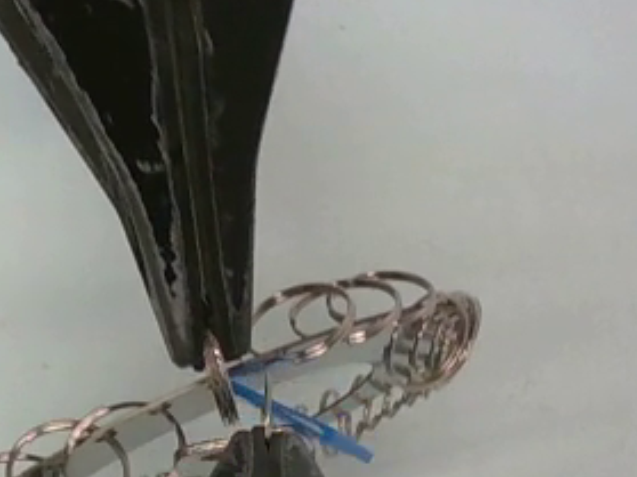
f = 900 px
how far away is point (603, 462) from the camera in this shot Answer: Roughly 0.376 meters from the viewpoint.
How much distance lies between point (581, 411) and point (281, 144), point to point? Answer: Roughly 0.175 meters.
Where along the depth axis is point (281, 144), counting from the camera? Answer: 0.405 meters, roughly.
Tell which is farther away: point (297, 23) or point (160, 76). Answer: Point (297, 23).
